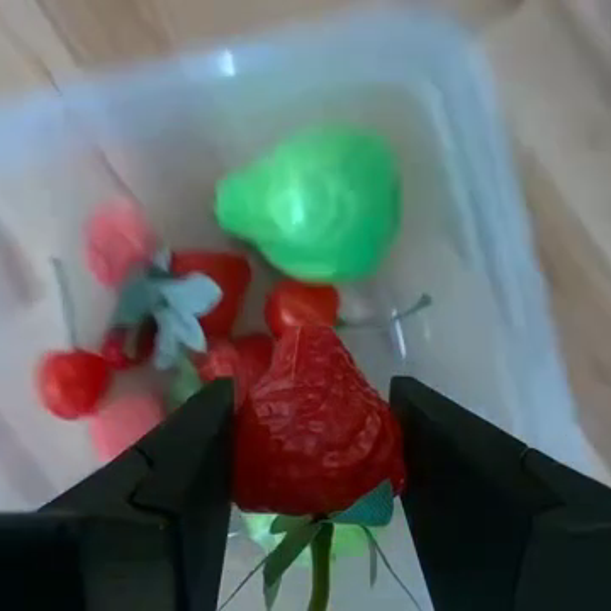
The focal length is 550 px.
**Question:** Please work out how wide the red strawberry @ [319, 450] is.
**Answer:** I'd say 2.7 centimeters.

